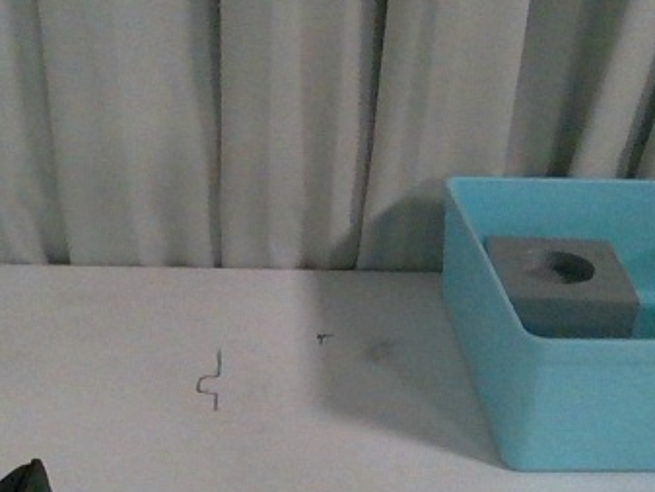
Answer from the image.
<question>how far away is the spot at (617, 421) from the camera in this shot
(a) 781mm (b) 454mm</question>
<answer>b</answer>
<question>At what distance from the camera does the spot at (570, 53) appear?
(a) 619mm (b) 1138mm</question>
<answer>a</answer>
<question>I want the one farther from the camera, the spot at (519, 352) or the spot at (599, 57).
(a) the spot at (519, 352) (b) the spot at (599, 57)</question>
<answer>b</answer>
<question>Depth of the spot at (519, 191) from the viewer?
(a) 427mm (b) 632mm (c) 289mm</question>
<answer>b</answer>
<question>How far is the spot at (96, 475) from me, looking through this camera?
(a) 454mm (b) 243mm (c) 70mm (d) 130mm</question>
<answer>a</answer>
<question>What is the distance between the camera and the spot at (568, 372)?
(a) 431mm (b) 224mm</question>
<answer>a</answer>
